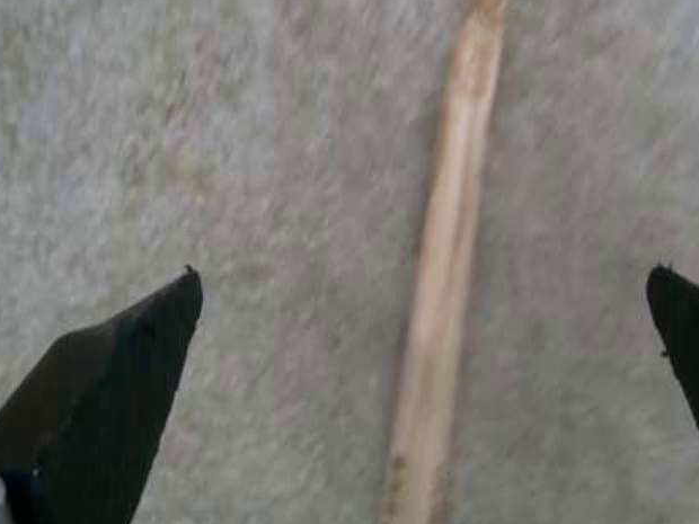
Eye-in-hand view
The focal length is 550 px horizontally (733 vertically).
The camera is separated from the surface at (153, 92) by 19.8 cm.
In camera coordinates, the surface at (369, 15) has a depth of 18.2 cm.
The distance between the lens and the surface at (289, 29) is 18.9 cm.
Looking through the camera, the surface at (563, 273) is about 15.5 cm away.
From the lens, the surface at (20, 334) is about 19.6 cm away.
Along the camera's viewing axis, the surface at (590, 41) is 16.3 cm out.
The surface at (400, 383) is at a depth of 15.2 cm.
